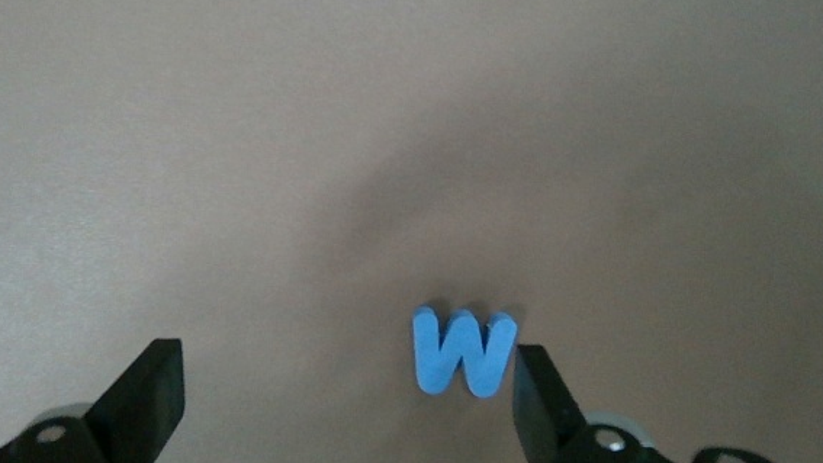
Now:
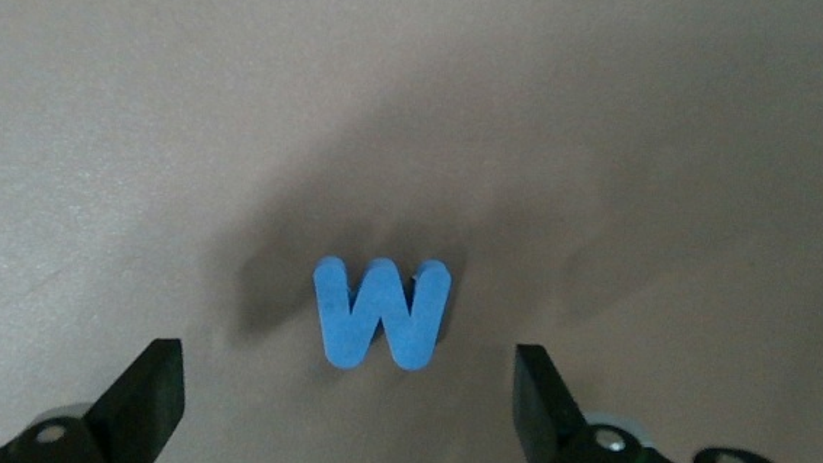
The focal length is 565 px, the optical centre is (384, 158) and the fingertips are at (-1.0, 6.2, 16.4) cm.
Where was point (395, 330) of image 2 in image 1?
[472, 365]
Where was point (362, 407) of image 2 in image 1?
[441, 426]
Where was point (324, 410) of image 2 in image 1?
[411, 427]
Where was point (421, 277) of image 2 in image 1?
[494, 326]
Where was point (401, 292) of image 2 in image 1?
[478, 336]
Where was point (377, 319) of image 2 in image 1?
[458, 356]
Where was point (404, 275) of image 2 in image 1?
[480, 323]
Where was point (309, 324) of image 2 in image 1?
[407, 359]
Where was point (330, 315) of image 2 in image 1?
[423, 353]
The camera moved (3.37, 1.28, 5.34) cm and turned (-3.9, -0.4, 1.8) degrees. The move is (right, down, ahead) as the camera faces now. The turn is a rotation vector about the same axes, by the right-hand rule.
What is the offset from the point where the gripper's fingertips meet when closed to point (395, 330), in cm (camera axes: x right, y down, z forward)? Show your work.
Match in image 1: (472, 365)
Lens distortion: small
With the camera's turn undone = (472, 365) rotated by (3.9, 0.4, -1.8) degrees = (480, 320)
Shift in x = 480 - 395 = 85 px
Pixels from centre = 480 - 384 = 96 px
Depth = (focal length · move right - pixels from centre · move ahead) / shift = (565 · 3.37 - 96 · 5.34) / 85 = (1904.05 - 512.64) / 85 = 1391.41 / 85 = 16.4 cm
Right of the camera = (x - centre x) · depth / focal length = (395 - 384) · 16.4 / 565 = 0.3 cm
Down from the camera = (y - centre y) · depth / focal length = (330 - 158) · 16.4 / 565 = 5.0 cm
From the fingertips = (right, down, depth) - fingertips = (0.3, 5.0, 16.4) - (-1.0, 6.2, 16.4) = (1.3, -1.2, 0.0) cm
Would the fingertips close on that exact spot? maybe
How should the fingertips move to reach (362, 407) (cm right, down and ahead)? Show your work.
Match in image 1: (441, 426)
Lens distortion: small
With the camera's turn undone = (441, 426) rotated by (3.9, 0.4, -1.8) degrees = (451, 379)
Shift in x = 451 - 362 = 89 px
Pixels from centre = 451 - 384 = 67 px
Depth = (focal length · move right - pixels from centre · move ahead) / shift = (565 · 3.37 - 67 · 5.34) / 89 = (1904.05 - 357.78) / 89 = 1546.27 / 89 = 17.4 cm
Right of the camera = (x - centre x) · depth / focal length = (362 - 384) · 17.4 / 565 = -0.7 cm
Down from the camera = (y - centre y) · depth / focal length = (407 - 158) · 17.4 / 565 = 7.7 cm
From the fingertips = (right, down, depth) - fingertips = (-0.7, 7.7, 17.4) - (-1.0, 6.2, 16.4) = (0.3, 1.5, 1.0) cm
Would the fingertips close on that exact spot? maybe
